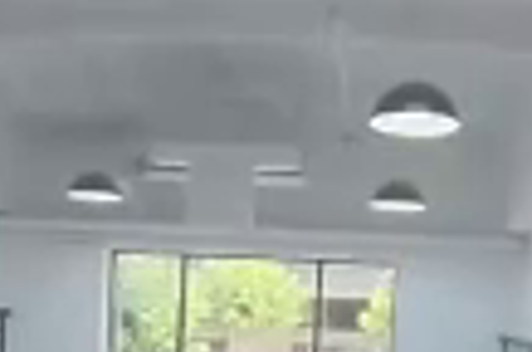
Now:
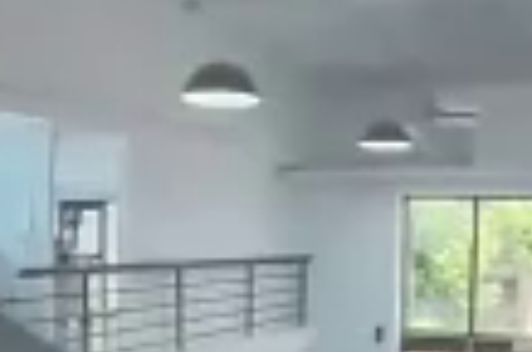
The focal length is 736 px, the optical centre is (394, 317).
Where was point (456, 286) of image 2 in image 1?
[163, 345]
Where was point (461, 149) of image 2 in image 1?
[170, 204]
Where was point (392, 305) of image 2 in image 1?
out of view
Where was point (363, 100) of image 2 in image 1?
[73, 149]
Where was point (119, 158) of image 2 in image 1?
out of view
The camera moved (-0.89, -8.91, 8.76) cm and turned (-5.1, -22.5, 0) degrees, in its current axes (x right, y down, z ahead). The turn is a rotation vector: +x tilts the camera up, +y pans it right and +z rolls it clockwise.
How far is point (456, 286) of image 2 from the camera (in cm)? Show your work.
In image 1: (163, 345)
Lens distortion: small
Corrected for the turn = (163, 345) rotated by (5.1, 22.5, 0) degrees = (460, 279)
Parallax in y = 279 − 286 = -7 px, too small to triangulate
Depth ≈ 658.2 cm
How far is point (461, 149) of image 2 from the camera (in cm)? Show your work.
In image 1: (170, 204)
Lens distortion: too large to triangulate
Depth ≈ 635.9 cm
